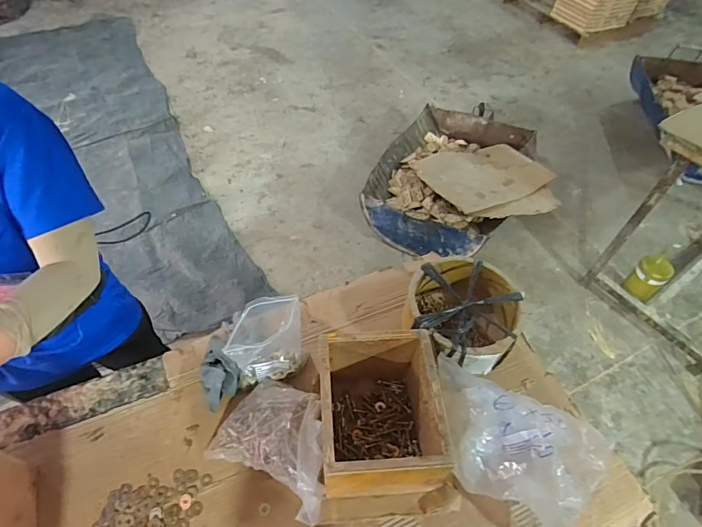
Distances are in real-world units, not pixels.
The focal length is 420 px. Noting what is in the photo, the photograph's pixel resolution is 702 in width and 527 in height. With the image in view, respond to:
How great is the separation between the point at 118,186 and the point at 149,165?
0.180 meters

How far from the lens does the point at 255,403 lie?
692 millimetres

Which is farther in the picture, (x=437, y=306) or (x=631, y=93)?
(x=631, y=93)

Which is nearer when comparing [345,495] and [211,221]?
[345,495]

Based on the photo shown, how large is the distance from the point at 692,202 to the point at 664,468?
54.21 inches

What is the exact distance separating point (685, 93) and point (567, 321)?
146.2 centimetres

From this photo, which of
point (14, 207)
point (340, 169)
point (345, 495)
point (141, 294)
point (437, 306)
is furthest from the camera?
point (340, 169)

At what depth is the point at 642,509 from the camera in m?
0.681

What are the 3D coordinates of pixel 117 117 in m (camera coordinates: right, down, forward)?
(-1.324, -0.825, 2.385)

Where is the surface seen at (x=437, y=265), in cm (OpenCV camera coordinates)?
(17.3, 0.3, 84.6)

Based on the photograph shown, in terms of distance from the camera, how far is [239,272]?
1.817m

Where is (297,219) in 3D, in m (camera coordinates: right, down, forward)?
(-0.255, -0.209, 2.009)

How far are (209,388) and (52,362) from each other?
31.3cm

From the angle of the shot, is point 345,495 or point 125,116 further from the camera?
point 125,116

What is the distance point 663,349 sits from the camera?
163.5cm

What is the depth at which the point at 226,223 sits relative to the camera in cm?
197.3

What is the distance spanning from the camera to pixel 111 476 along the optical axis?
68.7 cm

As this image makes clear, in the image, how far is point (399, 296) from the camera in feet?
2.967

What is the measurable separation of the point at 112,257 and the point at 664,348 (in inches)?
90.33

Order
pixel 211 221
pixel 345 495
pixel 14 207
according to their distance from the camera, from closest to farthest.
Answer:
pixel 14 207 → pixel 345 495 → pixel 211 221

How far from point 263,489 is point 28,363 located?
0.487m

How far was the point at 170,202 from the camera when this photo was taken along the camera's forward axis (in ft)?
6.538

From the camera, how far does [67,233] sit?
0.610m
